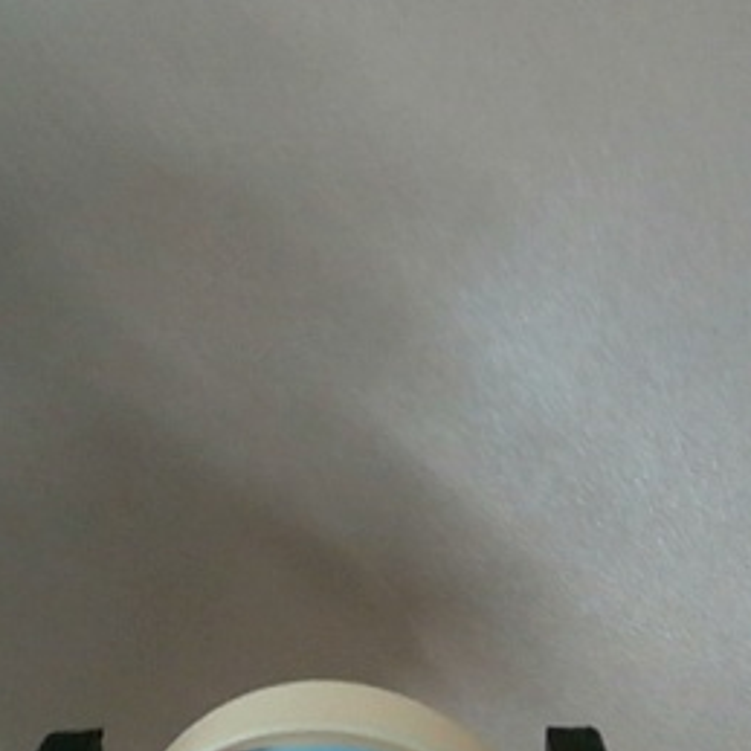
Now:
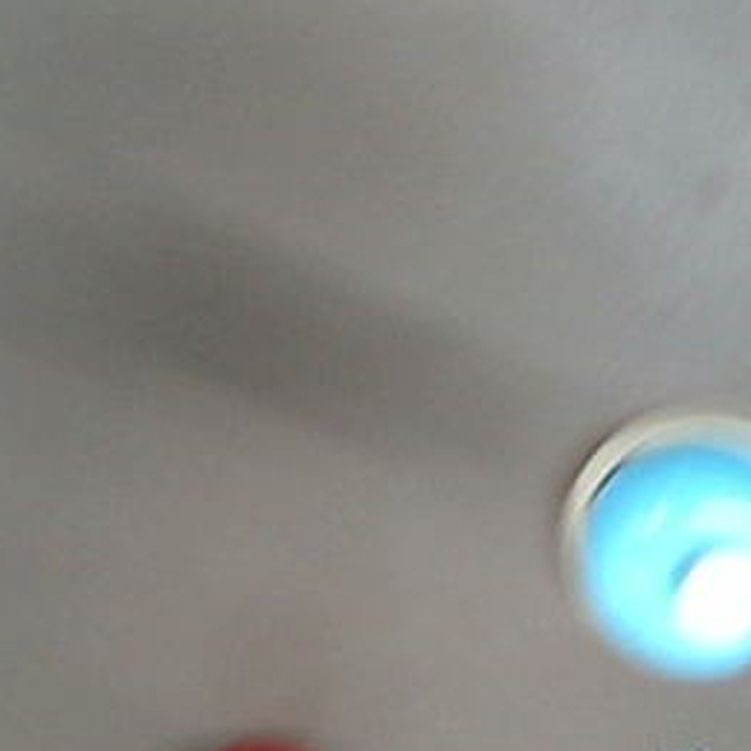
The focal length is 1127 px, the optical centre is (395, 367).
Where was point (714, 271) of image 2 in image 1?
[364, 443]
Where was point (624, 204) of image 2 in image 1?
[252, 310]
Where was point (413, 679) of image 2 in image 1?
out of view
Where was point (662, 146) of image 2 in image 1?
[325, 238]
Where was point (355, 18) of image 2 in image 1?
out of view
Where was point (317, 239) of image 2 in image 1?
out of view
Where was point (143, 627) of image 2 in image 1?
out of view
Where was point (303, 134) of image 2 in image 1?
out of view
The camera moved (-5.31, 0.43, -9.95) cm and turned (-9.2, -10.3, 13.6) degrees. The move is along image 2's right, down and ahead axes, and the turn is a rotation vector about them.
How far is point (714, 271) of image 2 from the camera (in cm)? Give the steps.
In image 1: (364, 443)
Lens distortion: small
Corrected for the turn = (364, 443) rotated by (9.2, 10.3, -13.6) degrees = (564, 244)
Parallax in x = 564 − 714 = -150 px
Pixels from centre = 564 − 395 = 169 px
Depth = (focal length × move right − pixels from centre × move ahead) ÷ parallax = (1127 × (-5.31) − 169 × (-9.95)) ÷ (-150) = (-5984.37 − (-1681.55)) ÷ (-150) = -4302.82 ÷ (-150) = 28.7 cm
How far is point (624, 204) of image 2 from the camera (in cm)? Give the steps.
In image 1: (252, 310)
Lens distortion: small
Corrected for the turn = (252, 310) rotated by (9.2, 10.3, -13.6) degrees = (422, 140)
Parallax in x = 422 − 624 = -202 px
Pixels from centre = 422 − 395 = 27 px
Depth = (focal length × move right − pixels from centre × move ahead) ÷ parallax = (1127 × (-5.31) − 27 × (-9.95)) ÷ (-202) = (-5984.37 − (-268.65)) ÷ (-202) = -5715.72 ÷ (-202) = 28.3 cm
